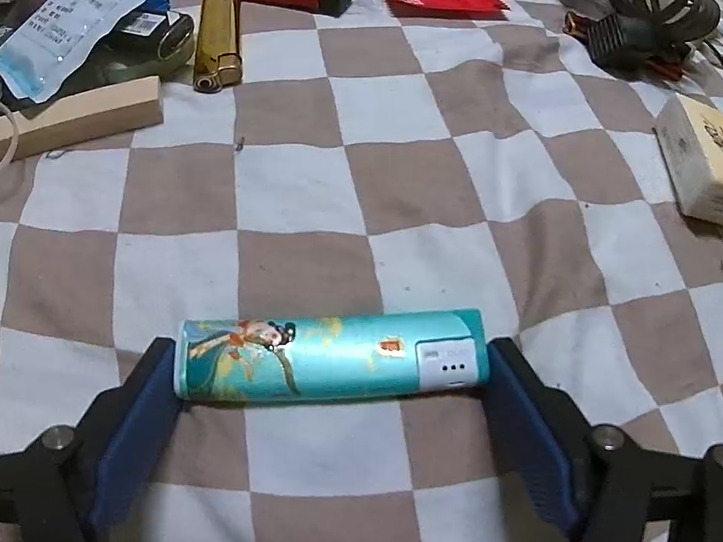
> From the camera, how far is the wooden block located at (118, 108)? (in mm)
It's 153 millimetres away.
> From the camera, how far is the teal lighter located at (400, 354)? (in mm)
It's 107 millimetres away.
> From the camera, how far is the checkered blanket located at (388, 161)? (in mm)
It's 153 millimetres away.
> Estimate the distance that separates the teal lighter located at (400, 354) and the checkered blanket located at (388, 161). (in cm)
roughly 7.1 centimetres
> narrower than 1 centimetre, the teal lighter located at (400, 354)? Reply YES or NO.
NO.
